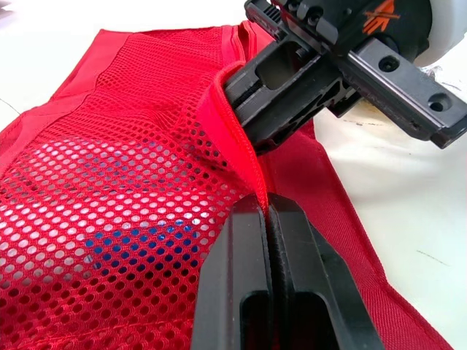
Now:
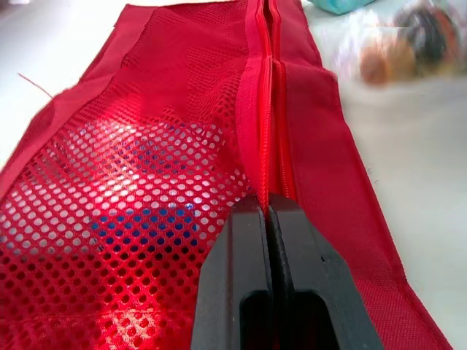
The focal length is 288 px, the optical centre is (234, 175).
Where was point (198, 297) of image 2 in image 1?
on the gripper
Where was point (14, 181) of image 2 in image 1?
out of view
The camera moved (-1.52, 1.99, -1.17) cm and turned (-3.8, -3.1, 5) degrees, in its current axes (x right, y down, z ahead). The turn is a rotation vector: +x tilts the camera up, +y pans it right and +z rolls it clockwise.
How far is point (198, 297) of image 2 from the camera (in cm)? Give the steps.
Match in image 1: it moves with the camera, so can't triangulate
Depth ≈ 5.8 cm
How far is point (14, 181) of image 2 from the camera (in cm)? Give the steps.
Match in image 1: out of view, so can't triangulate
Depth ≈ 11.9 cm
